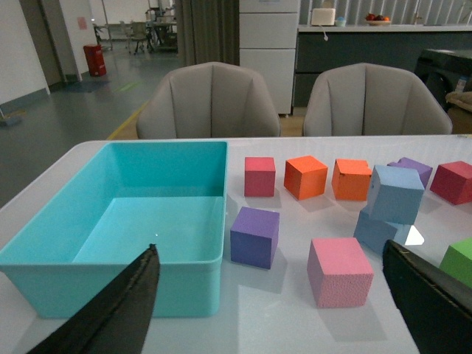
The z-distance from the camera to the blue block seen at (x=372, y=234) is 17.3 inches.
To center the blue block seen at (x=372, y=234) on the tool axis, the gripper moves 7.8 inches right and 8.6 inches down.
